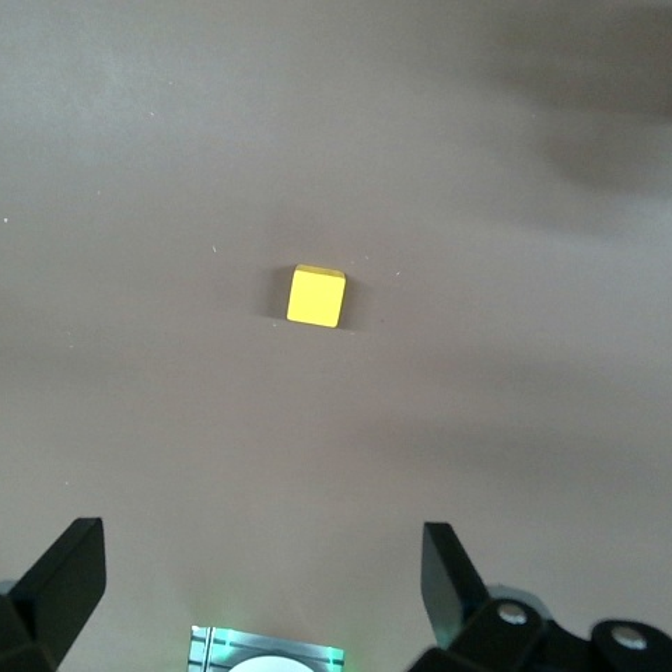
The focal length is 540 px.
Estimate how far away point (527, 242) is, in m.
0.542
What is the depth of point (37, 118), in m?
0.527
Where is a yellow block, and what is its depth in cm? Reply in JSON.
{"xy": [318, 287], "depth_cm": 51.3}
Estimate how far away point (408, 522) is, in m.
0.631
